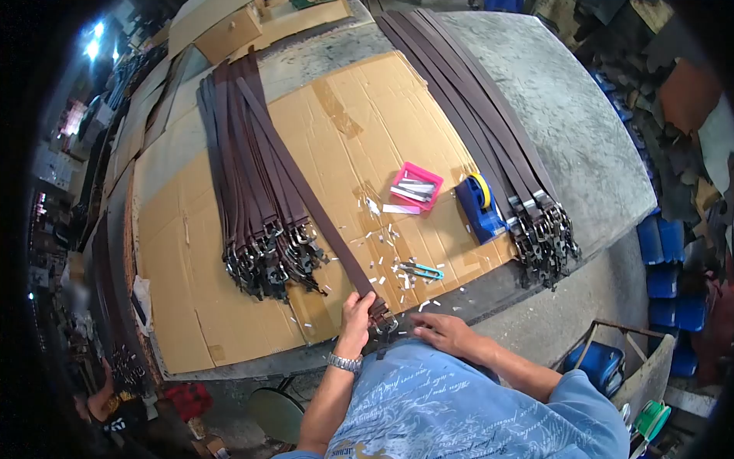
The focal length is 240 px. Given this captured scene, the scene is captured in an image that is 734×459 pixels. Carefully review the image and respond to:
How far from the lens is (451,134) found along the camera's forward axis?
57.8cm

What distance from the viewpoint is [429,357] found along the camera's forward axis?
354 millimetres

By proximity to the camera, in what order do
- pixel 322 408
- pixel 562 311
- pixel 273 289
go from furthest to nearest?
pixel 562 311
pixel 273 289
pixel 322 408

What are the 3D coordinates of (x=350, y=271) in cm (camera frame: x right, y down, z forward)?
(-3.9, 10.0, 55.8)

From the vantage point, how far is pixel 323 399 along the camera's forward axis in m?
0.335

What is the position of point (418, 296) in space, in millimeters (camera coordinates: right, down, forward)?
(117, 154, 525)

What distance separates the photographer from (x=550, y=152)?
21.16 inches

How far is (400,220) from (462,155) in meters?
0.241

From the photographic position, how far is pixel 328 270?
1.862ft

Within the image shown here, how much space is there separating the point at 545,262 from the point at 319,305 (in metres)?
0.583

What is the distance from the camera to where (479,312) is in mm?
509

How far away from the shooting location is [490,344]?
0.333m

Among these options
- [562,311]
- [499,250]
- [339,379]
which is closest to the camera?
[339,379]

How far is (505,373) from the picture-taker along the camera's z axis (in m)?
0.297

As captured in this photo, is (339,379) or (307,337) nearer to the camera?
(339,379)

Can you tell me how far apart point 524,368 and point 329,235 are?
51.3cm

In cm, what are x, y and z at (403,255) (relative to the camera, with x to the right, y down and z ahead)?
(8.5, 6.1, 55.0)

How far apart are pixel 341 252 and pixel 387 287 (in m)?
0.139

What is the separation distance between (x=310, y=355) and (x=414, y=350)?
31.3cm

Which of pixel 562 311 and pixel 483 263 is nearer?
pixel 483 263

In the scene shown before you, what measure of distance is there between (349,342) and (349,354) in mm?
24

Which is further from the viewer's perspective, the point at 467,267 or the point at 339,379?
the point at 467,267

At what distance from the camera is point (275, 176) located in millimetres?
622
